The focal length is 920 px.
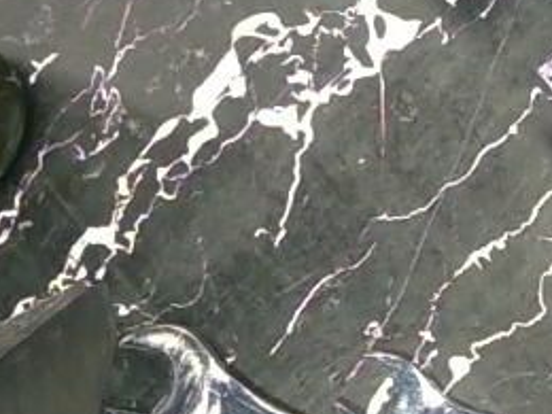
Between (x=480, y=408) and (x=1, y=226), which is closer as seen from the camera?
(x=480, y=408)

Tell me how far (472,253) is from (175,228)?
0.377ft

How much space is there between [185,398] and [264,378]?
0.092 ft

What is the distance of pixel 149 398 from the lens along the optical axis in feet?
1.13

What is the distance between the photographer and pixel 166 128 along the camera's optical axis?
367 millimetres

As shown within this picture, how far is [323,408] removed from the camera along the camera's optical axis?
1.048 ft

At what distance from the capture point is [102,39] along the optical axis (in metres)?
0.39

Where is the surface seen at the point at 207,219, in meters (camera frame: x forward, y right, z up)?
(0.351, -0.025, -0.005)

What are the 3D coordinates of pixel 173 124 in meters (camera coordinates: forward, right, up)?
(0.366, -0.039, 0.033)

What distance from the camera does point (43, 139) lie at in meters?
0.39

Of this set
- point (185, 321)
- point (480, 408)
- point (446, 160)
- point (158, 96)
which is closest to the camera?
point (480, 408)

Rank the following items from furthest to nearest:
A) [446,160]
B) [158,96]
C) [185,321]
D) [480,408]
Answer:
1. [158,96]
2. [185,321]
3. [446,160]
4. [480,408]

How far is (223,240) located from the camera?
1.139 ft

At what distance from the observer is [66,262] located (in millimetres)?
372

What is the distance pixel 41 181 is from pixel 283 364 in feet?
0.43

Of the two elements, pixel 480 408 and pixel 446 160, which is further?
pixel 446 160

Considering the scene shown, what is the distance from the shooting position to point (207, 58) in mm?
366

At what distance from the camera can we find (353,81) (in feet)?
1.11

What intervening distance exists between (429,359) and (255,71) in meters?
0.13

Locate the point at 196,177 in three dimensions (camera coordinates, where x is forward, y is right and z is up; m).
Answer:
(0.357, -0.029, 0.011)

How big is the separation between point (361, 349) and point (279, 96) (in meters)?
0.10

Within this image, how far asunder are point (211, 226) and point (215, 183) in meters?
0.02
